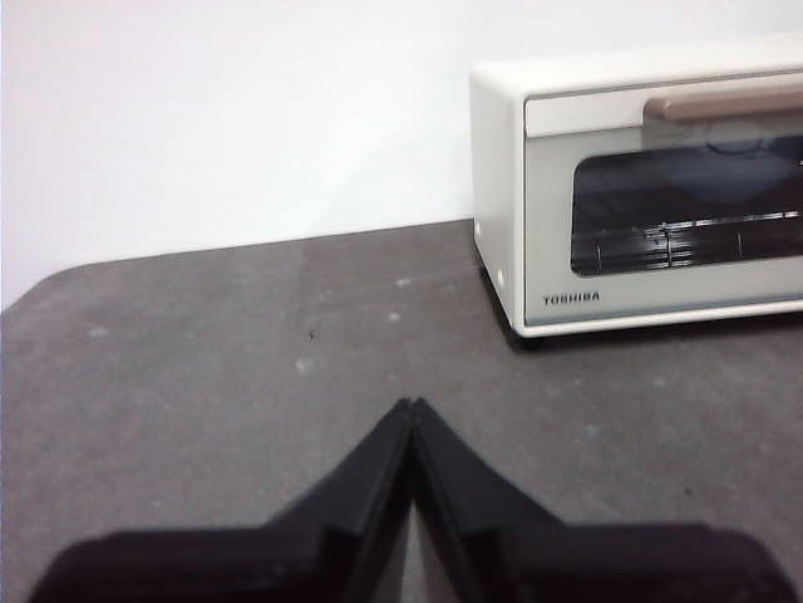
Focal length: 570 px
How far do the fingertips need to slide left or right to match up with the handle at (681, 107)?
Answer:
Right by 155 mm
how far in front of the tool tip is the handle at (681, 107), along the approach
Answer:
244 mm
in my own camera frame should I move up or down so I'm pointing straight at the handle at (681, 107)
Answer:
Up
